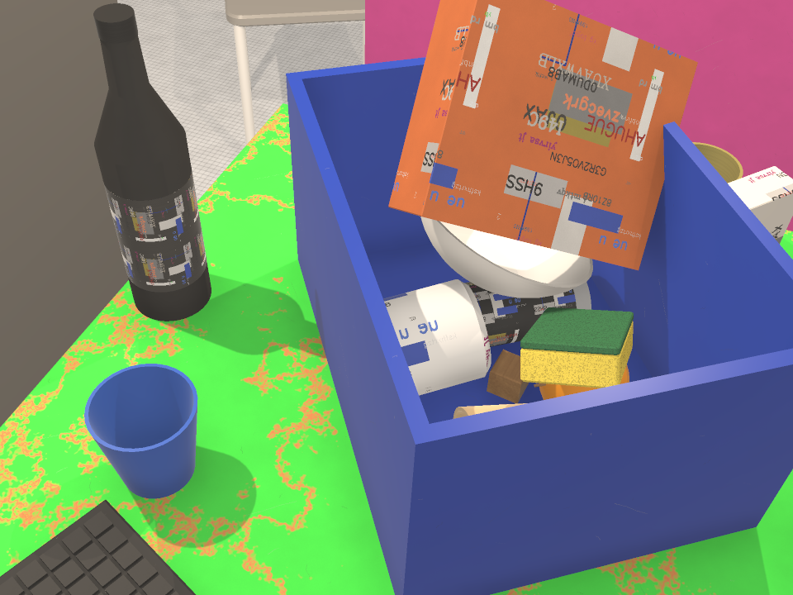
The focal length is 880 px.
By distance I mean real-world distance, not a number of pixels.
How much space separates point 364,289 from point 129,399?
254 mm

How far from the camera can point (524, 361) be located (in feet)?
2.115

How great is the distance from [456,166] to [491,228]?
5.8 cm

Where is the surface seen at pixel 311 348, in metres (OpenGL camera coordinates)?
(-0.081, -0.048, -0.834)

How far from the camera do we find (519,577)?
659 millimetres

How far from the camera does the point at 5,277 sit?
107.1 cm

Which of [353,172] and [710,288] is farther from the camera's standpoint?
[353,172]

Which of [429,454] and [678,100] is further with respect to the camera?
[678,100]

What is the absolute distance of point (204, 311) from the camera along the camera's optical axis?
2.831 ft

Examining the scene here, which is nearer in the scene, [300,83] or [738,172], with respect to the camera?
[300,83]

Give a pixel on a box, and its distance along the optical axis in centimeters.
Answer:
[541,128], 67.9 centimeters

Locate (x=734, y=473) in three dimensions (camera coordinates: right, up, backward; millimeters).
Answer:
(244, -126, -633)

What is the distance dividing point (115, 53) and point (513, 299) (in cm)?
39.4

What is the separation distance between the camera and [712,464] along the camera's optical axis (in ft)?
2.016

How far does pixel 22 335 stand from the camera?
44.69 inches

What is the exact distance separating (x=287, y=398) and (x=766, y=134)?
2.708ft

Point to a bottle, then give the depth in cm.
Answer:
[148,179], 73.2 cm

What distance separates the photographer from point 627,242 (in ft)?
2.417

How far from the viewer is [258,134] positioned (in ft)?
3.523
